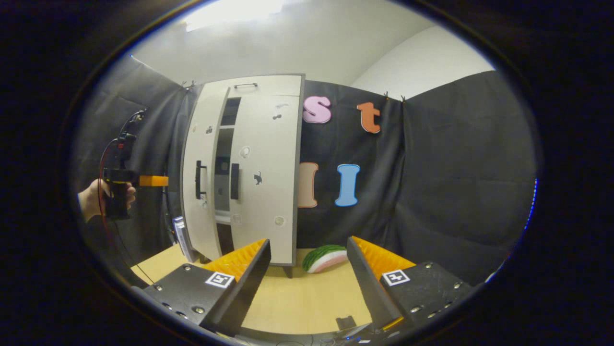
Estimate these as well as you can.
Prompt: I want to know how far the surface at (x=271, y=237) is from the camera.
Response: 57.0 cm.

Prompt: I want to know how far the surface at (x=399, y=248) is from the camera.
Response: 91.4 cm.

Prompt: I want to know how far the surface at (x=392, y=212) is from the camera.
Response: 106.2 cm.

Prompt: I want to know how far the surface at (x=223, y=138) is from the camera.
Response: 74.6 cm.

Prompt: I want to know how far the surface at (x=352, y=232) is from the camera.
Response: 104.8 cm.

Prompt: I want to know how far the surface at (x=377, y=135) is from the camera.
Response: 100.6 cm.

